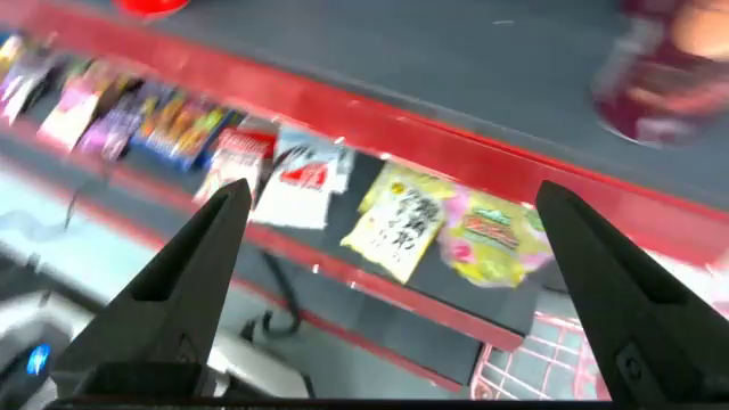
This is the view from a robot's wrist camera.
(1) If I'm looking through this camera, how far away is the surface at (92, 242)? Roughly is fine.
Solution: 1.21 meters.
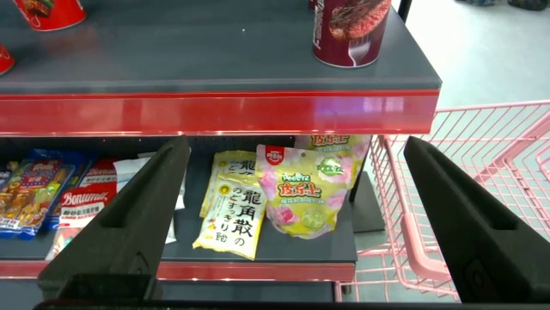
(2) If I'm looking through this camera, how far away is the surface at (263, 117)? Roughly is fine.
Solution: 0.25 meters.
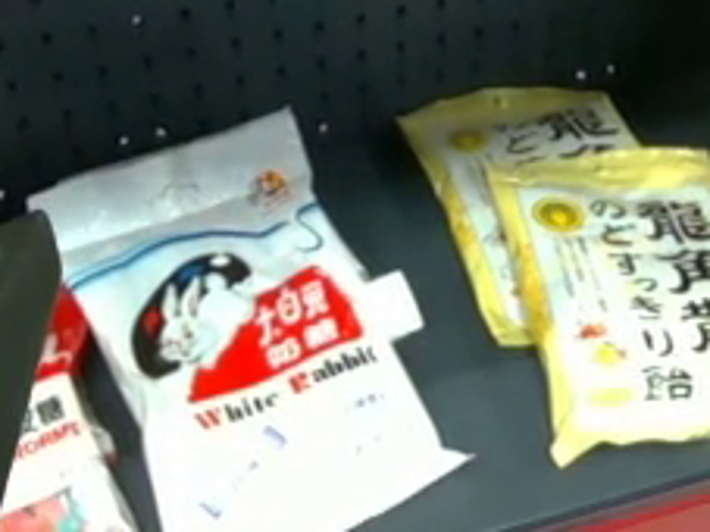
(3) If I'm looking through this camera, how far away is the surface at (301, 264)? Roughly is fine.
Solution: 0.49 meters.
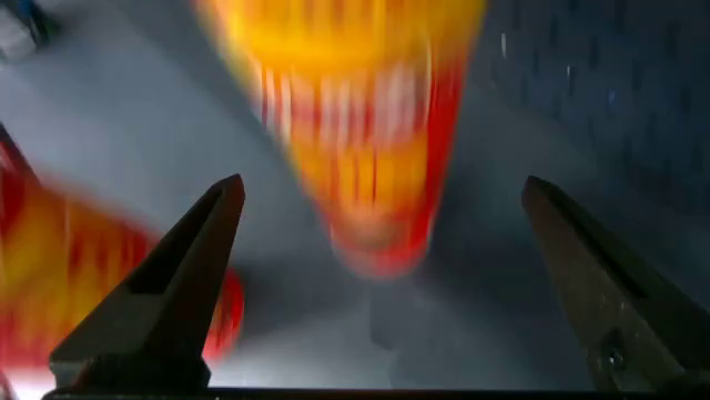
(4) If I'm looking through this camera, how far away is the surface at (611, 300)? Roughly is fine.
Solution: 0.08 meters.
